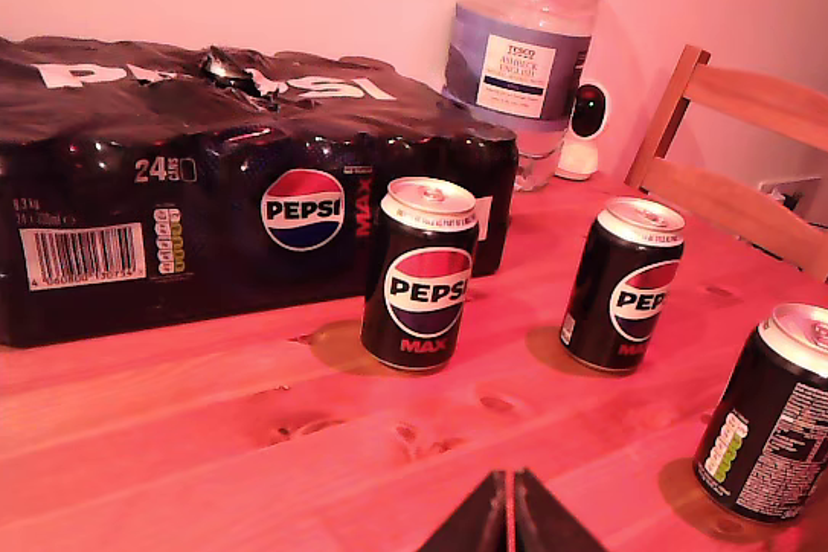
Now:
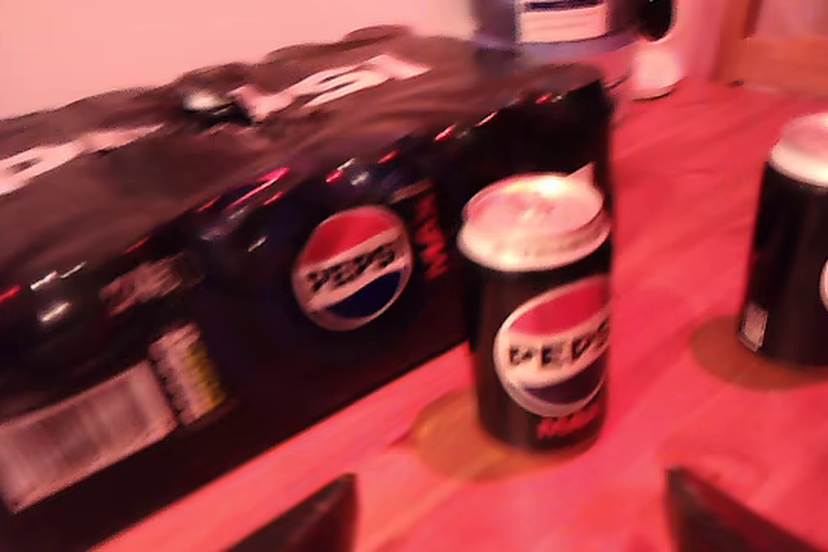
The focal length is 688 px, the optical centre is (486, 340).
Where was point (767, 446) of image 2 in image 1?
[549, 399]
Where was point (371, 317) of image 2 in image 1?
[308, 248]
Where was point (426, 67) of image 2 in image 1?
[394, 96]
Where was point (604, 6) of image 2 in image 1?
[543, 97]
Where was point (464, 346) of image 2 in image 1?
[366, 295]
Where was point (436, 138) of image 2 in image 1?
[387, 142]
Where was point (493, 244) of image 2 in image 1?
[398, 209]
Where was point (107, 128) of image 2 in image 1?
[146, 67]
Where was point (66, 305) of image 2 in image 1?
[109, 164]
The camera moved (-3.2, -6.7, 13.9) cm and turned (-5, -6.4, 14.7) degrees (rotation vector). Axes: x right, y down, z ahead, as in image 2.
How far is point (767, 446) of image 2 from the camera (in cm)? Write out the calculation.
Match in image 1: (549, 399)
Lens distortion: small
Without the rotation = (549, 399) rotated by (5, 6.4, -14.7) degrees = (632, 312)
Parallax in x = 632 - 767 = -135 px
Pixels from centre = 632 - 486 = 146 px
Depth = (focal length · move right - pixels from centre · move ahead) / parallax = (688 · (-3.2) - 146 · 13.9) / (-135) = (-2201.6 - 2029.4) / (-135) = -4231 / (-135) = 31.3 cm
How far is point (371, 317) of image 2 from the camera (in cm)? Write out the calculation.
Match in image 1: (308, 248)
Lens distortion: small
Without the rotation = (308, 248) rotated by (5, 6.4, -14.7) degrees = (361, 228)
Parallax in y = 228 - 317 = -89 px
Pixels from centre = 228 - 340 = -112 px
Depth = (focal length · move down - pixels from centre · move ahead) / parallax = (688 · (-6.7) - (-112) · 13.9) / (-89) = (-4609.6 - (-1556.8)) / (-89) = -3052.8 / (-89) = 34.3 cm
